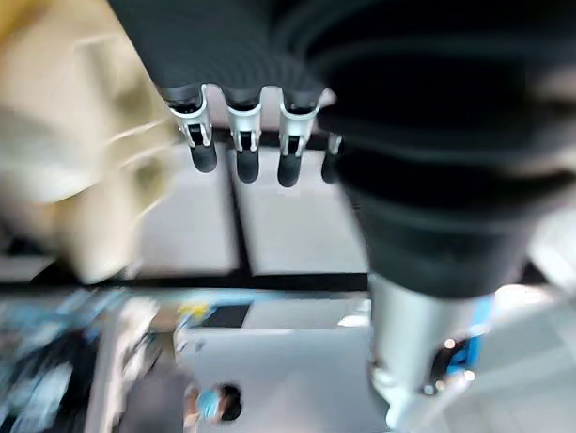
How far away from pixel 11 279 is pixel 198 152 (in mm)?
185

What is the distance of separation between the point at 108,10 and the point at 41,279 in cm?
20.7

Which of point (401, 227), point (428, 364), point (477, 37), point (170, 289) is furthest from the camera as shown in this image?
point (170, 289)

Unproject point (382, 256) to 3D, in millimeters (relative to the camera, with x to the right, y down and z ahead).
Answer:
(26, 11, 78)

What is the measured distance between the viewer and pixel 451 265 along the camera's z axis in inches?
2.59

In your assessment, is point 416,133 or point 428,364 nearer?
point 416,133

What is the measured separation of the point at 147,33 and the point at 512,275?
0.325 feet

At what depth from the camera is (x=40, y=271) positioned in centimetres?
23.7

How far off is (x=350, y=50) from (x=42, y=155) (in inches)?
9.02

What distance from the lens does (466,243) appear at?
6.1 centimetres

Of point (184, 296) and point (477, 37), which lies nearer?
point (477, 37)

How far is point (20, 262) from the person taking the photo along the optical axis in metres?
0.24

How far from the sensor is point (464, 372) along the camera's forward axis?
193mm

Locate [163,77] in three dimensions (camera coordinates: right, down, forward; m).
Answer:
(-0.034, -0.037, 0.082)

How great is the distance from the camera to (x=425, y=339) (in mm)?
119

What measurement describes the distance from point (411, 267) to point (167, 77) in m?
0.08

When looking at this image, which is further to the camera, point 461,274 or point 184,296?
point 184,296

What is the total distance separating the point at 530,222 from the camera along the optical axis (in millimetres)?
51

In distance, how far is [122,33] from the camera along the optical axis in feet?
0.73

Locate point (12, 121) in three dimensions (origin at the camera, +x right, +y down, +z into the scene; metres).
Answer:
(-0.170, -0.058, 0.184)

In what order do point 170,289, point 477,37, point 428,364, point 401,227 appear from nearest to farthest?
point 477,37
point 401,227
point 428,364
point 170,289

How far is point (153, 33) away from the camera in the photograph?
0.06 metres
